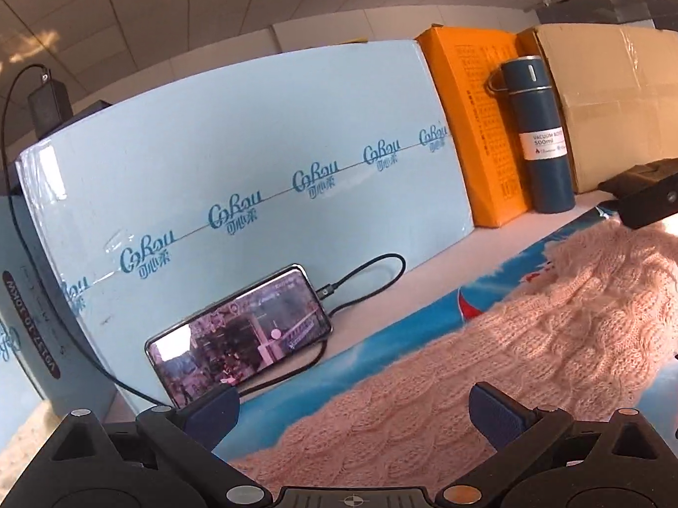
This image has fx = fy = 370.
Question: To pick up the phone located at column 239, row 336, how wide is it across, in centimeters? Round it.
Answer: It's about 7 cm across.

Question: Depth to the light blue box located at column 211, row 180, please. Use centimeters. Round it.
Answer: Its depth is about 30 cm.

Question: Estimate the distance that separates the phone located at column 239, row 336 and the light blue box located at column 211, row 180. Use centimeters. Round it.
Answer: I get 14 cm.

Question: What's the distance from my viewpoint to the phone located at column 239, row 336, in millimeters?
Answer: Around 314 mm.

